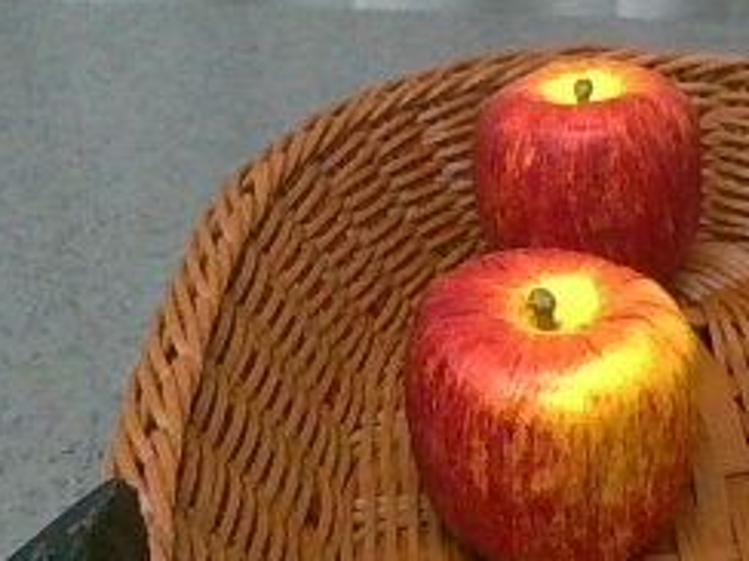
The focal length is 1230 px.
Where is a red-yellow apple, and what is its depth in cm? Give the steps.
Location: (551, 357)
Edge pixels: (408, 407), (696, 417)
Span in the image = √((696 - 408)² + (417 - 407)²) = 288 px
Actual span ≈ 6.3 cm
Depth = focal length × actual span / span in the image = 1230 × 6.3 / 288 = 26.9 cm
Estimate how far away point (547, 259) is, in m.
0.295
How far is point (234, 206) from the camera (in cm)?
32.8
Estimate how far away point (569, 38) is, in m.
0.626
